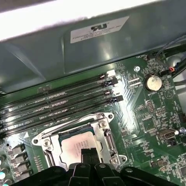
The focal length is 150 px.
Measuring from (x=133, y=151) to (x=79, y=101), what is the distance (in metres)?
0.093

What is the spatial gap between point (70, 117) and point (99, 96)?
4.3 cm

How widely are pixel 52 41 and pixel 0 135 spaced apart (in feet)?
0.466

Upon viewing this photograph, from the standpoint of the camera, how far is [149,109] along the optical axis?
0.666 ft

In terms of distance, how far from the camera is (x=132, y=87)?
7.88 inches

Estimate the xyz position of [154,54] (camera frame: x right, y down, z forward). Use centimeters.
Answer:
(8.0, -5.0, 20.7)

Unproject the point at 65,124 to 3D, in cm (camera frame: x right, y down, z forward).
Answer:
(-3.2, 3.7, 18.0)

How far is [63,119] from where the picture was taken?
0.595ft

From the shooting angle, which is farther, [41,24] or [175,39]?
[175,39]

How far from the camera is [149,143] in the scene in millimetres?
201

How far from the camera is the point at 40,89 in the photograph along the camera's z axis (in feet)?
0.585

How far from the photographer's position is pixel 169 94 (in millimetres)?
209

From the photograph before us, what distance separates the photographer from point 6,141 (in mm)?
169

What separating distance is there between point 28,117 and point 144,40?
5.74 inches

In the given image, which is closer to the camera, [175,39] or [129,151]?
[175,39]

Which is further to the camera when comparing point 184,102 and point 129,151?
point 184,102

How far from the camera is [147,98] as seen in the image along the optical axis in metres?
0.203

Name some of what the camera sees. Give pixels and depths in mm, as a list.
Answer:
- cpu cover (102,125): 185 mm
